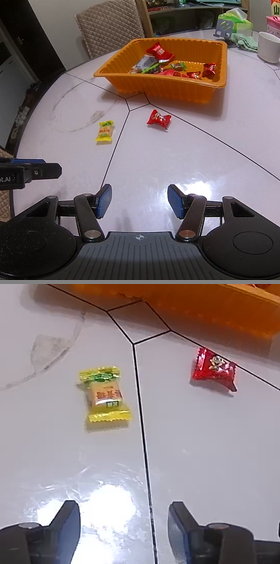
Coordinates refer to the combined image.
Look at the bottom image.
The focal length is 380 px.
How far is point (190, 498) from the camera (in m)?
0.27
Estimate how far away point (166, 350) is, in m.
0.34
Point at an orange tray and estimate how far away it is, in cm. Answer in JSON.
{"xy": [268, 312], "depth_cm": 33.5}
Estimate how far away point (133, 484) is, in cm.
26.3
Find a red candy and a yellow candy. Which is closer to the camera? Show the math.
Red candy: pixel (215, 369), depth ≈ 31.3 cm
Yellow candy: pixel (105, 398), depth ≈ 27.7 cm
Depths: 27.7 < 31.3
Closer: yellow candy
